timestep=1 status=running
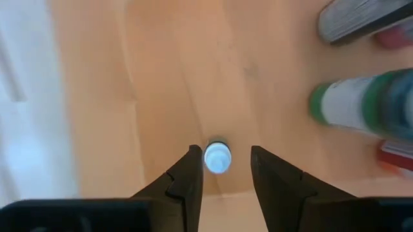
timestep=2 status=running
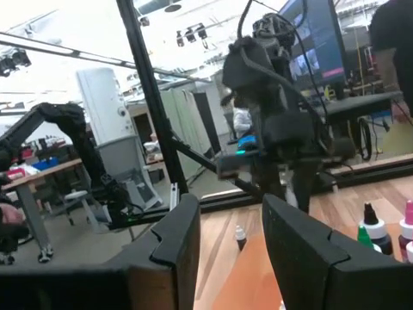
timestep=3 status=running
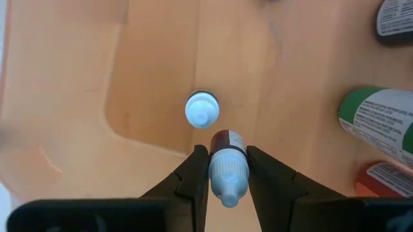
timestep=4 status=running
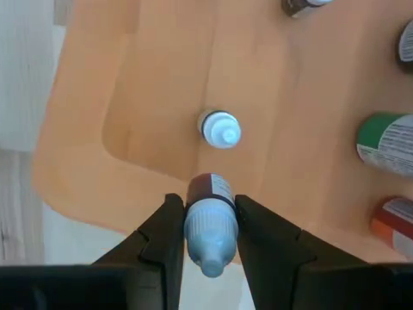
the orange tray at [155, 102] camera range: 16.2 centimeters
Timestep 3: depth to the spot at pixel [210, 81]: 13.6 centimeters
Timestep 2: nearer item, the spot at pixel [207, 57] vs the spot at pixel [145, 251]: the spot at pixel [145, 251]
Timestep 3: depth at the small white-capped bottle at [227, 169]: 8.4 centimeters
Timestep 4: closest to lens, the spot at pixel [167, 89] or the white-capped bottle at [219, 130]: the white-capped bottle at [219, 130]
